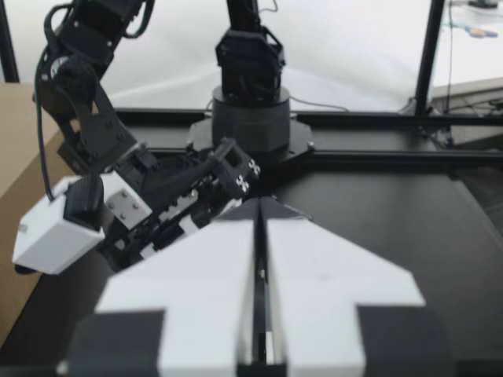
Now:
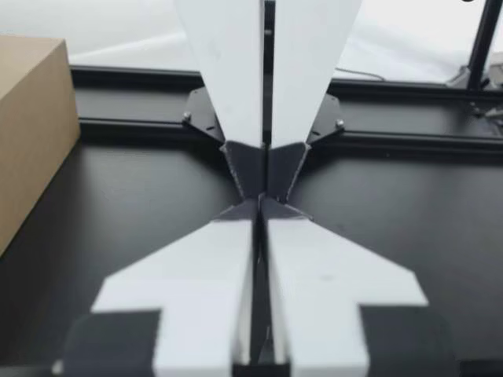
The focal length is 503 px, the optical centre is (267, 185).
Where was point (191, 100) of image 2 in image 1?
[192, 131]
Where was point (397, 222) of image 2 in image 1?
[355, 215]
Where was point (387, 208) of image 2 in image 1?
[347, 206]
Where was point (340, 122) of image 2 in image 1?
[311, 143]
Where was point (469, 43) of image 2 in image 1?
[415, 79]
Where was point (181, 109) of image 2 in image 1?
[185, 138]
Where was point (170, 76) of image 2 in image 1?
[172, 113]
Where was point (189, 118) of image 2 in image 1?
[191, 144]
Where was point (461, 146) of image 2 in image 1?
[407, 159]
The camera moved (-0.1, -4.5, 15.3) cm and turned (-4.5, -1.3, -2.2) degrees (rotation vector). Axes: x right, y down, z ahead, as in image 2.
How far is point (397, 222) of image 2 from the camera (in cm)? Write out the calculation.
Same point in image 1: (355, 215)
Lens distortion: small
Corrected for the turn = (355, 215) rotated by (4.5, 1.3, 2.2) degrees = (366, 179)
Shift in y = 179 - 222 = -43 px
Pixels from centre = 179 - 185 = -6 px
Depth = (focal length * move down - pixels from centre * move ahead) / shift = (503 * (-4.5) - (-6) * 15.3) / (-43) = (-2263.5 - (-91.8)) / (-43) = -2171.7 / (-43) = 50.5 cm
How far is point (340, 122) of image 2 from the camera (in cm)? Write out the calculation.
Same point in image 1: (311, 143)
Lens distortion: small
Corrected for the turn = (311, 143) rotated by (4.5, 1.3, 2.2) degrees = (325, 105)
Shift in y = 105 - 122 = -17 px
Pixels from centre = 105 - 185 = -80 px
Depth = (focal length * move down - pixels from centre * move ahead) / shift = (503 * (-4.5) - (-80) * 15.3) / (-17) = (-2263.5 - (-1224)) / (-17) = -1039.5 / (-17) = 61.1 cm
